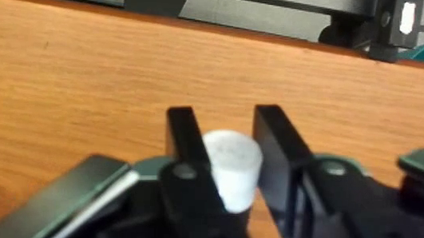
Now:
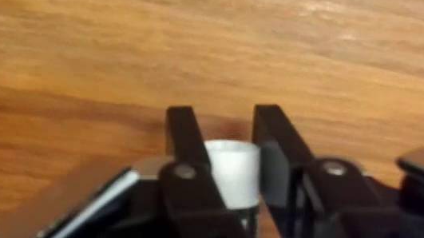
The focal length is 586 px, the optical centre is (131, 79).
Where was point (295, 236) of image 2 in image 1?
on the gripper
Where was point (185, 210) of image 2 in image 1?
on the gripper
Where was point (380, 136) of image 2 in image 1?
out of view
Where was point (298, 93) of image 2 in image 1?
out of view
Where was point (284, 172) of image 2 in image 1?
on the gripper
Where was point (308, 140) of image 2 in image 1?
out of view
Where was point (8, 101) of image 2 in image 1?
out of view
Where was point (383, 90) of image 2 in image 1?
out of view
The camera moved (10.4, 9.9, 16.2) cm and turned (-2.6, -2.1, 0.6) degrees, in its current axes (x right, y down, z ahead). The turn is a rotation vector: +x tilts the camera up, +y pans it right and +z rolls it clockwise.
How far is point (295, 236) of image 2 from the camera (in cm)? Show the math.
In image 1: it moves with the camera, so can't triangulate
Depth ~ 13.9 cm
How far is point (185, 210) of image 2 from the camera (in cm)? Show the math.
In image 1: it moves with the camera, so can't triangulate
Depth ~ 10.6 cm
